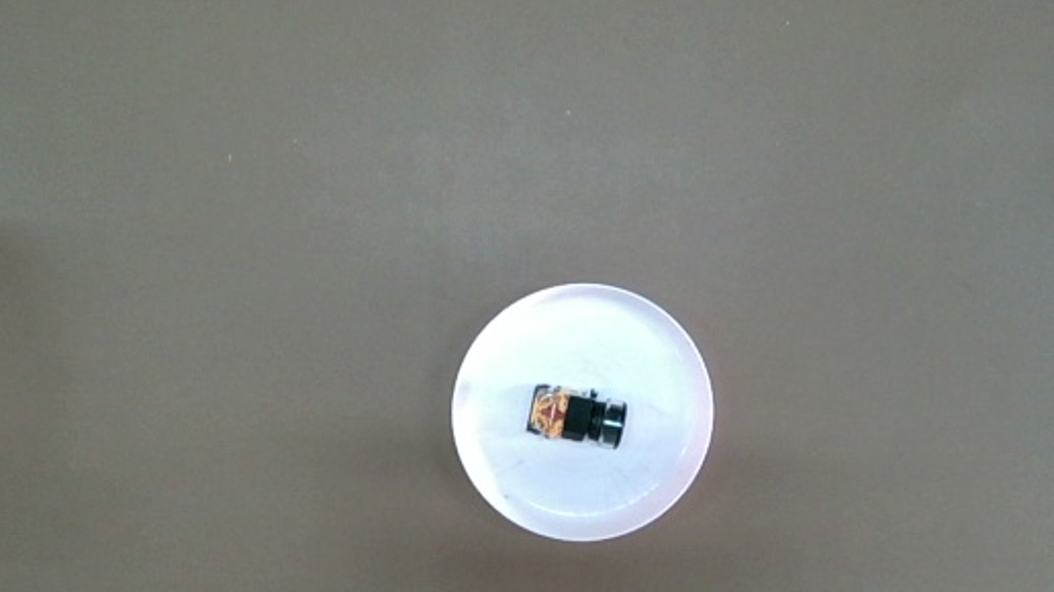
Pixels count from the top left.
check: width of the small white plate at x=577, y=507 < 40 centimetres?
Yep

